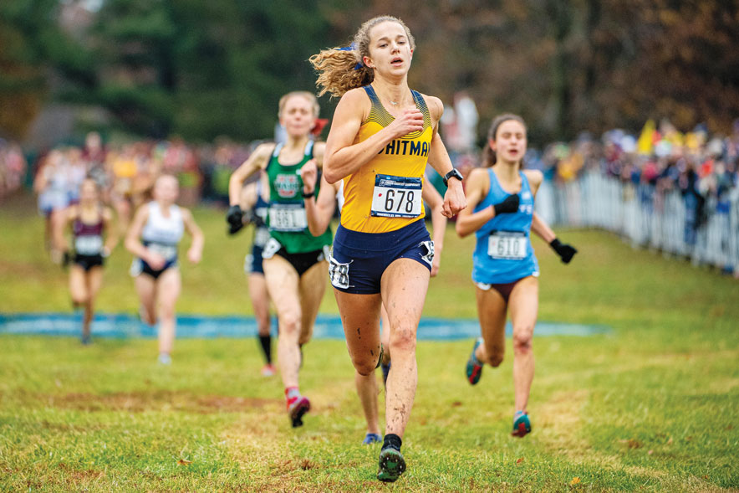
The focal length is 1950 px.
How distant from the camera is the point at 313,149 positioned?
16.0m

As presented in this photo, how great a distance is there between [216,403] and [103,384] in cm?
190

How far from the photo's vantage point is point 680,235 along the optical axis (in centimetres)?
4003

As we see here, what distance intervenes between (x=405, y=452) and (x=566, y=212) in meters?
46.1

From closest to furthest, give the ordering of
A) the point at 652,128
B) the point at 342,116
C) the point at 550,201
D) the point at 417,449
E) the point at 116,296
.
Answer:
the point at 342,116
the point at 417,449
the point at 116,296
the point at 652,128
the point at 550,201

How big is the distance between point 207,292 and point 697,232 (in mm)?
9485

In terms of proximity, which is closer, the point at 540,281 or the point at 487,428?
the point at 487,428

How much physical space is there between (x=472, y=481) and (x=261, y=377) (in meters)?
9.80

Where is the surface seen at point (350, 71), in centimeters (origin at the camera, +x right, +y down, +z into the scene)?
(-11, -106, 1185)

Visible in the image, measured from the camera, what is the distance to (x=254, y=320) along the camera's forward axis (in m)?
29.8

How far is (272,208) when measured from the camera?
1600 centimetres

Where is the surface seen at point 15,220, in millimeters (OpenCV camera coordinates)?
(-11808, -864, 65000)

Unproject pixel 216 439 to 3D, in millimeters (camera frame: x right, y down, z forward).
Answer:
(-1025, 1292, 13094)

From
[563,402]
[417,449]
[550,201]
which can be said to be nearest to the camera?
[417,449]

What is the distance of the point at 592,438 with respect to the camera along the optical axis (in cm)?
1398

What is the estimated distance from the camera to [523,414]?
45.1 ft

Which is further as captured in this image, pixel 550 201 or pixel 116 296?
pixel 550 201

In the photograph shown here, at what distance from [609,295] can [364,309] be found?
22496 millimetres

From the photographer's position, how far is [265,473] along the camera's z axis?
11.2m

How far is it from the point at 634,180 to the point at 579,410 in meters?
30.4

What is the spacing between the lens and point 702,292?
105ft

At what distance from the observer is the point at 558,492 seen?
413 inches

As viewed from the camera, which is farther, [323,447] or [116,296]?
[116,296]
